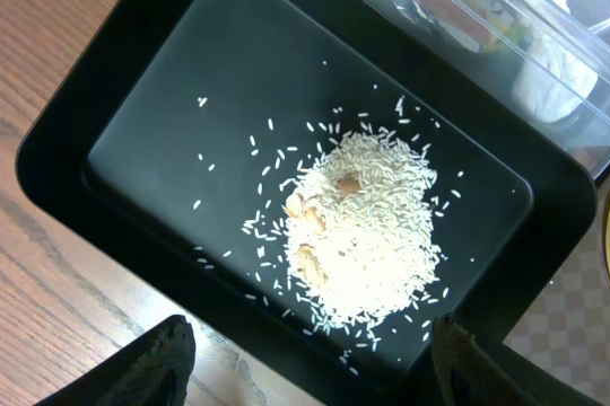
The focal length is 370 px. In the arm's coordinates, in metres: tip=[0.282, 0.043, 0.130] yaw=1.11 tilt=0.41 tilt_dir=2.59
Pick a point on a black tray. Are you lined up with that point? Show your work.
Black tray: at (115, 175)
Going straight down, the gripper lands at: (299, 248)
Gap right in the picture ≈ -0.115 m
Gap up in the picture ≈ 0.045 m
Picture right, in the arm's axes = (cos(yaw), sin(yaw)) = (cos(1.11), sin(1.11)) = (0.445, 0.896)
Picture up, in the arm's axes = (-sin(yaw), cos(yaw)) = (-0.896, 0.445)
Move = gap right · picture right + gap up · picture up = -0.115 · (0.445, 0.896) + 0.045 · (-0.896, 0.445) = (-0.091, -0.083) m
Goal = tip + move = (0.282, 0.043) + (-0.091, -0.083) = (0.191, -0.040) m
Distance to move = √((-0.091)² + (-0.083)²) = 0.123 m
Lined up (within 0.02 m)? 0.123 ≥ 0.02, so no
